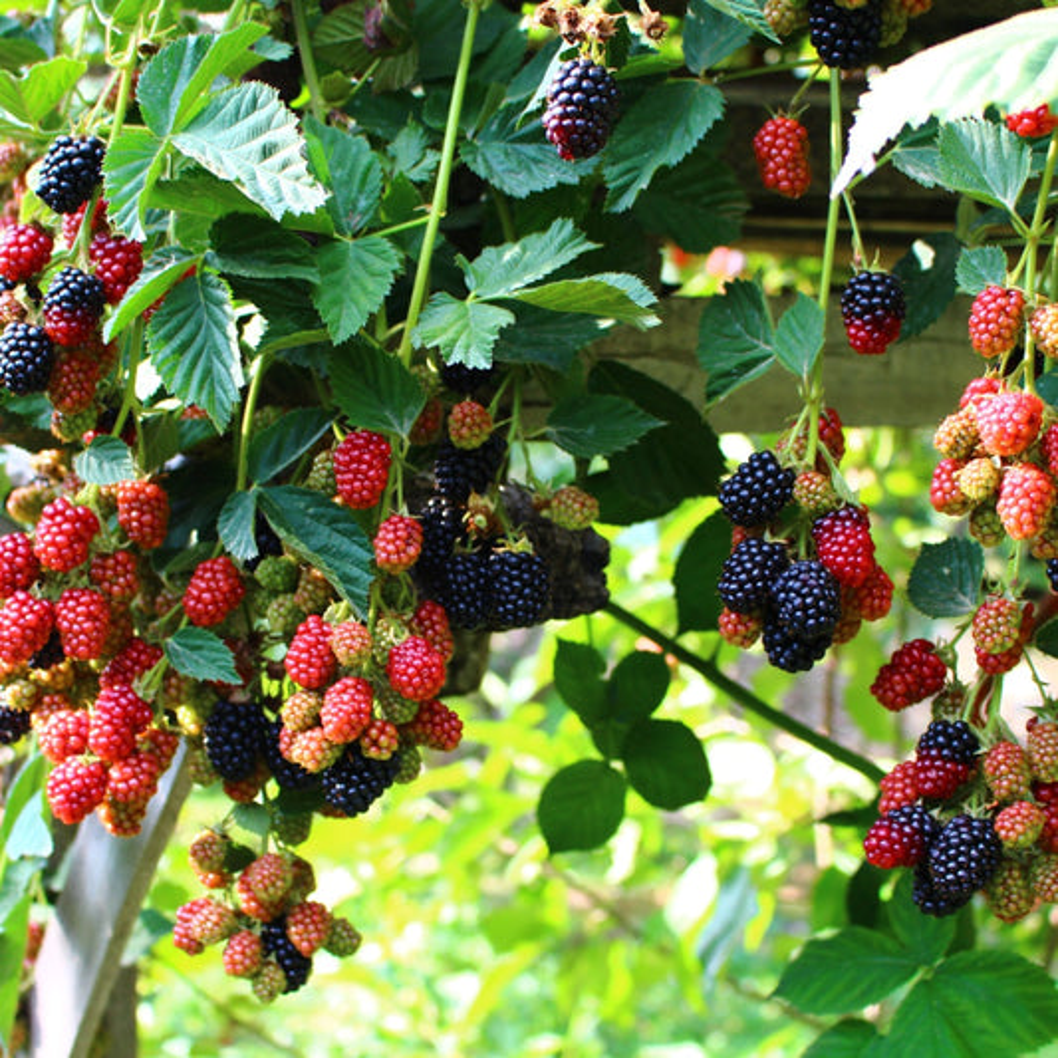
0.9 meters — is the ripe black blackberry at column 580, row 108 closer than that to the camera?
yes
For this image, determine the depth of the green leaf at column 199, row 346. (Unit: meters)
The depth is 0.440 meters.
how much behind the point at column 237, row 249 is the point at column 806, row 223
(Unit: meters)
0.211 meters behind.
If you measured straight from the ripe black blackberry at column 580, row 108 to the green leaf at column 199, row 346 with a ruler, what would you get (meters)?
approx 0.099 meters
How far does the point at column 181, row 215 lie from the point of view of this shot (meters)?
The point at column 181, row 215 sits about 0.442 meters away.
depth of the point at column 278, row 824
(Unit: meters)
0.490 meters from the camera.
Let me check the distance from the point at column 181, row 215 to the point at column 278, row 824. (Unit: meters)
0.152 meters or so.
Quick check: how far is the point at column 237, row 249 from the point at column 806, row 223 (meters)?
0.265 meters
